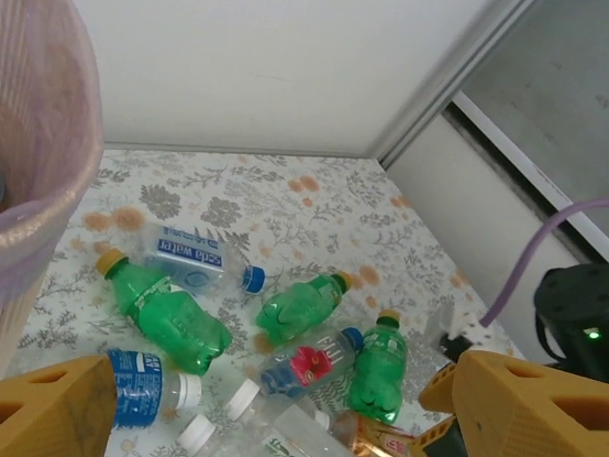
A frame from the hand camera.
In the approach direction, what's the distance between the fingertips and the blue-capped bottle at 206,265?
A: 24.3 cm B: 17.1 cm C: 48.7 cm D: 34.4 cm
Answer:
D: 34.4 cm
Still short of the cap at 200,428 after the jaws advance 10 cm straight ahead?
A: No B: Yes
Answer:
B: Yes
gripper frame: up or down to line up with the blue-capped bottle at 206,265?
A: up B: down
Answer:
B: down
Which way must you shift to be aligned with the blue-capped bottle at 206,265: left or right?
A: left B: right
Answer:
A: left
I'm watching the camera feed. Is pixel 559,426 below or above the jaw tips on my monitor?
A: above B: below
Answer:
B: below
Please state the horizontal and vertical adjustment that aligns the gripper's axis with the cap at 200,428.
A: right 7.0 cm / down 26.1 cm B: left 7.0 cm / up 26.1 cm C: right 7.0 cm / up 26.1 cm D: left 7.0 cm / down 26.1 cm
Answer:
D: left 7.0 cm / down 26.1 cm
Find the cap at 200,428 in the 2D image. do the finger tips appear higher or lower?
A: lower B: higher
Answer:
B: higher
